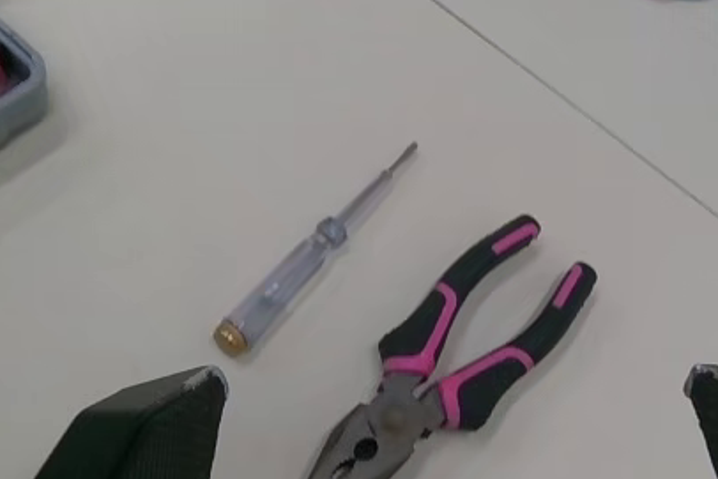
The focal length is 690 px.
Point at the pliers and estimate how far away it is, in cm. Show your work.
Position in the image: (368, 444)
Opposite edges: (388, 334), (484, 421)
Span in the image = √((484 − 388)² + (421 − 334)²) = 130 px
True span ≈ 4.8 cm
Depth = focal length × true span ÷ span in the image = 690 × 4.8 ÷ 130 = 25.5 cm
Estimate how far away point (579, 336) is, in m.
0.290
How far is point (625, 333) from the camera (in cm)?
29.6
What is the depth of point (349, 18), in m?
0.338
